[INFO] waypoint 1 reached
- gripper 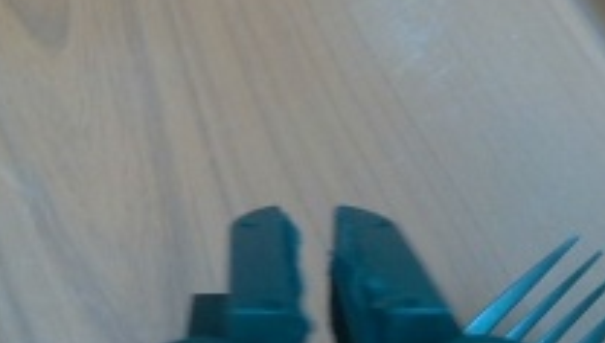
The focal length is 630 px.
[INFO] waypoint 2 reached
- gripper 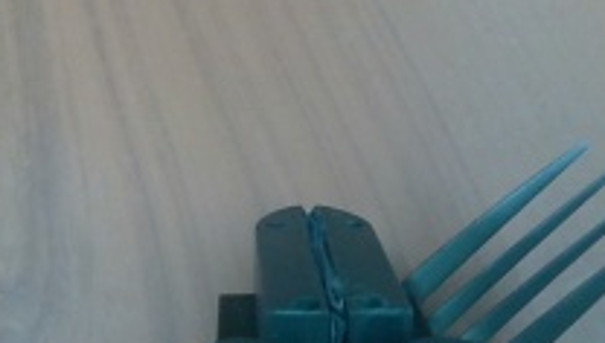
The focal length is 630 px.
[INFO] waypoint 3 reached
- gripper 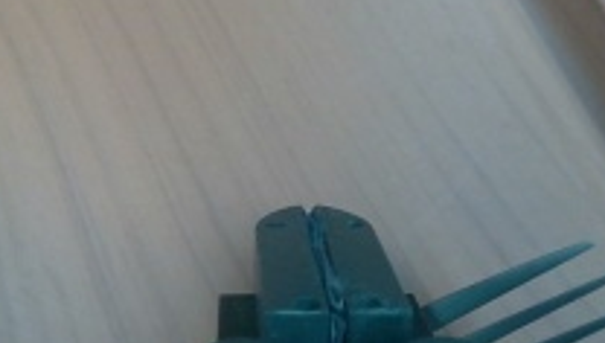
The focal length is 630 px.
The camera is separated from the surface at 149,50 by 5 inches.
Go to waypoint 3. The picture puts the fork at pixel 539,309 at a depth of 5 inches.
